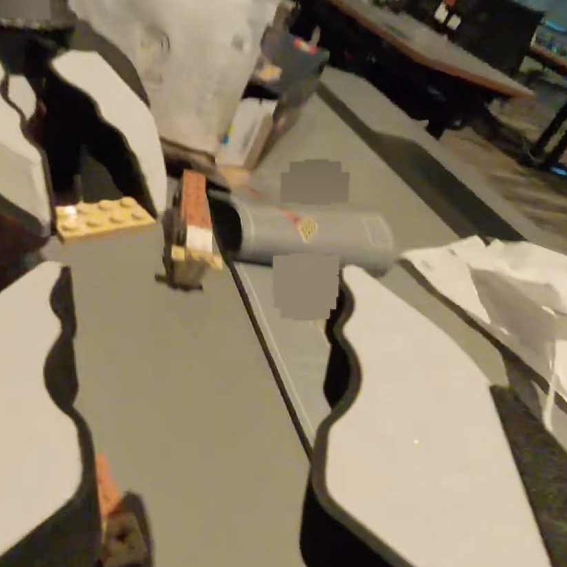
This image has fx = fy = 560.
> what is distance of pixel (460, 236) to the camera
Report lengths in mm.
About 622 mm
> how far away is pixel (363, 58) from the camera in this shot
Report lengths in mm.
About 3090 mm
> Find the real distance, not the image one, between pixel (466, 419) and pixel (363, 58). Report lengths in mm.
About 3252 mm
> Estimate the distance from the camera to pixel (71, 162). Report lengths in mm.
About 227 mm
> From where the camera sits, does pixel (214, 285) lie nearer than pixel (92, 137)? Answer yes or no.
No
